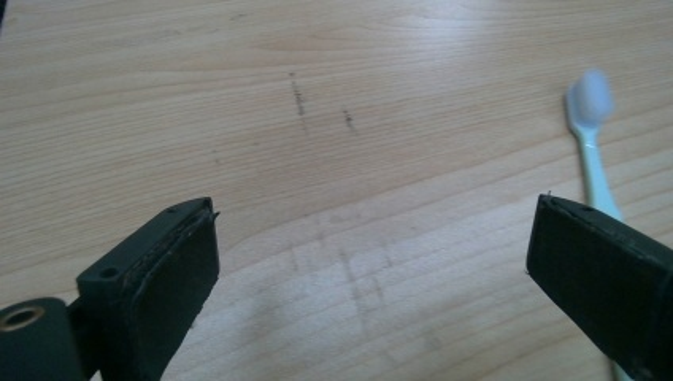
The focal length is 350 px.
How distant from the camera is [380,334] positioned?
0.122 meters

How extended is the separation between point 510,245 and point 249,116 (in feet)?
0.427

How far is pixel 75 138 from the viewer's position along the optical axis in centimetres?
16.4

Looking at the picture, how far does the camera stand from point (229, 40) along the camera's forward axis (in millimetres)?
196

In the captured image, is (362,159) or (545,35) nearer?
(362,159)

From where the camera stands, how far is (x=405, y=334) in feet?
0.399

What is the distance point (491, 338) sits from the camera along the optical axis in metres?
0.121

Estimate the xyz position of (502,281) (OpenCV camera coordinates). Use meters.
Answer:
(0.063, 0.035, 0.130)

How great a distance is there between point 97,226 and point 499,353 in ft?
0.535

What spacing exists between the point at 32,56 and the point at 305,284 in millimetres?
201

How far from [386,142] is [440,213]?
42 mm

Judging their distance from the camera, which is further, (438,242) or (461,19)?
(461,19)

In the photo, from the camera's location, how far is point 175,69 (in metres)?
0.185

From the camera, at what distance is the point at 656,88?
17.6 centimetres

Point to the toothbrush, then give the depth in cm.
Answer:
(594, 150), 15.6 cm

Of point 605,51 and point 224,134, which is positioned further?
point 605,51

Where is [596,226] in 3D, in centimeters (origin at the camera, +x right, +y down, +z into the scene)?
(5.6, 0.8, 7.3)

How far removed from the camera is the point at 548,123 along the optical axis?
16.6 cm
